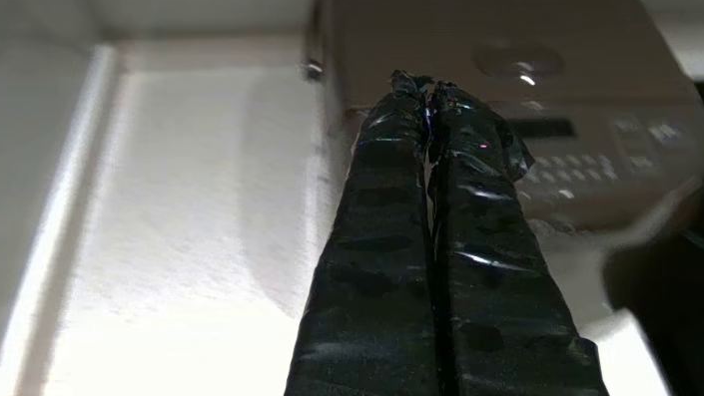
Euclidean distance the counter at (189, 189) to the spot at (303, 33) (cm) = 24
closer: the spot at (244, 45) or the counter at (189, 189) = counter at (189, 189)
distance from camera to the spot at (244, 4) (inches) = 28
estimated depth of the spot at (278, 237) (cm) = 57
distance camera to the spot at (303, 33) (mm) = 728
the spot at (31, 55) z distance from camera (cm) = 51
